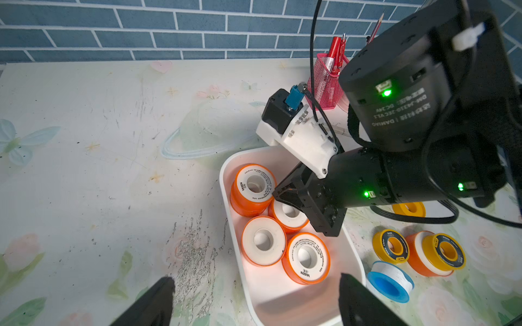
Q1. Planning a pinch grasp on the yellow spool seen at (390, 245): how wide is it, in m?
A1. 0.060 metres

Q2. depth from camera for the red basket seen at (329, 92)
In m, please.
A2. 0.457 metres

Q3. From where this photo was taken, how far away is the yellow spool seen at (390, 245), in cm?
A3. 33.3 centimetres

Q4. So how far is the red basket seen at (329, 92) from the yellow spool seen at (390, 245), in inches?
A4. 13.5 inches

